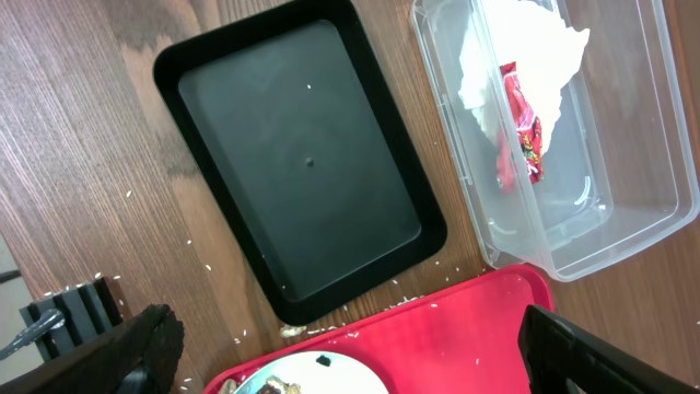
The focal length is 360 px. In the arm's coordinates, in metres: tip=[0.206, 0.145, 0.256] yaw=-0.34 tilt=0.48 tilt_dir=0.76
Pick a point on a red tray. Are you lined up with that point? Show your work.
Red tray: at (435, 345)
Going straight down, the gripper lands at: (288, 221)
Gap right in the image ≈ 0.165 m
Gap up in the image ≈ -0.143 m
Image right, in the arm's axes = (cos(yaw), sin(yaw)) = (cos(-0.34), sin(-0.34)) = (0.943, -0.333)
Image up, in the arm's axes = (-sin(yaw), cos(yaw)) = (0.333, 0.943)
Move = gap right × image right + gap up × image up = 0.165 × (0.943, -0.333) + (-0.143) × (0.333, 0.943) = (0.108, -0.190) m
New position = tip + move = (0.206, 0.145) + (0.108, -0.190) = (0.314, -0.045) m
Length of the move = √(0.108² + (-0.190)²) = 0.219 m
Lined up (within 0.02 m)? 0.219 ≥ 0.02, so no
